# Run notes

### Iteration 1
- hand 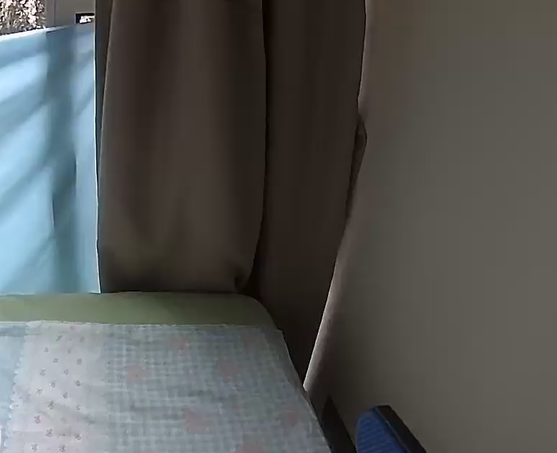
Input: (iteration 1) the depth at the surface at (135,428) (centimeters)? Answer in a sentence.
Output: From the lens, the surface at (135,428) is about 64.5 centimeters away.
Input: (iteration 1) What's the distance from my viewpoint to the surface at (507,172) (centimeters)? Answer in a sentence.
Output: Along the camera's viewing axis, the surface at (507,172) is 56.1 centimeters out.

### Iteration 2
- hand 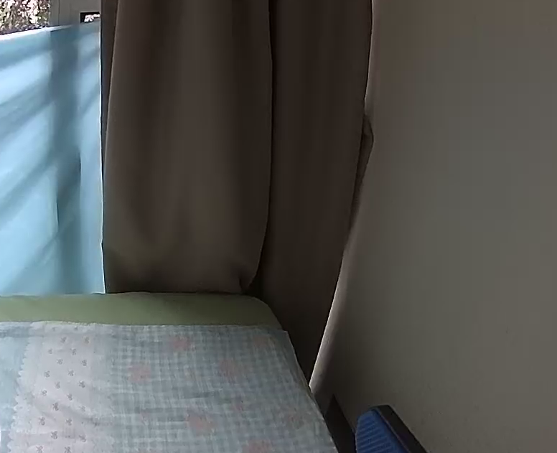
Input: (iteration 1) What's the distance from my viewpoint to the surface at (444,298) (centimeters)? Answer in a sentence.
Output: From where the picture was taken, the surface at (444,298) is about 68.9 centimeters away.
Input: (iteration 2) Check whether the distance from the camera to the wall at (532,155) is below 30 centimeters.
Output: no
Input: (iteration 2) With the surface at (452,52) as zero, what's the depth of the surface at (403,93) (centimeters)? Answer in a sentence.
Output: The offset in depth of the surface at (403,93) relative to the surface at (452,52) is 15.4 centimeters.
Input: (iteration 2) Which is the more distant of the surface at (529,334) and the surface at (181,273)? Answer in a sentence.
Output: Of the pair the surface at (529,334) and the surface at (181,273), the one farther out is the surface at (181,273).
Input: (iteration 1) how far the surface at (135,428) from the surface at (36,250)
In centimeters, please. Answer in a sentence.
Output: The estimated distance from the surface at (36,250) to the surface at (135,428) is 70.6 centimeters.
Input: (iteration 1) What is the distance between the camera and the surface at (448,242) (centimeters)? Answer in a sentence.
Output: Along the camera's viewing axis, the surface at (448,242) is 68.7 centimeters out.
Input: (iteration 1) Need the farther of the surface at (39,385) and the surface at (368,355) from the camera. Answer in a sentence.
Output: Comparing the surface at (368,355) and the surface at (39,385), the more distant object is the surface at (368,355).
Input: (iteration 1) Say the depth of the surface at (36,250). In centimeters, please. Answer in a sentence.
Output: Along the camera's viewing axis, the surface at (36,250) is 111.3 centimeters out.
